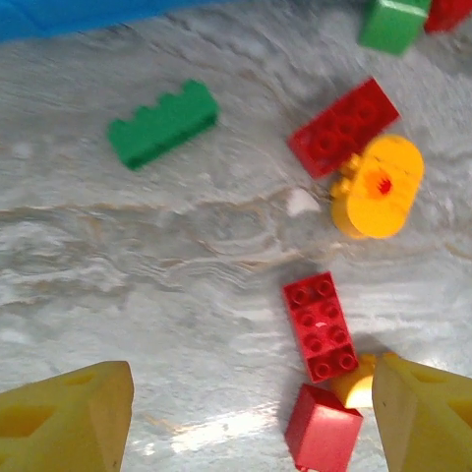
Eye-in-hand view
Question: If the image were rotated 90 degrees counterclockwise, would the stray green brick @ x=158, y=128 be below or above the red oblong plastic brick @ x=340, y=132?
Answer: Below

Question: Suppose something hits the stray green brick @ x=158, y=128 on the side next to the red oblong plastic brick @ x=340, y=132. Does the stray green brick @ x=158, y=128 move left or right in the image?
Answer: Left

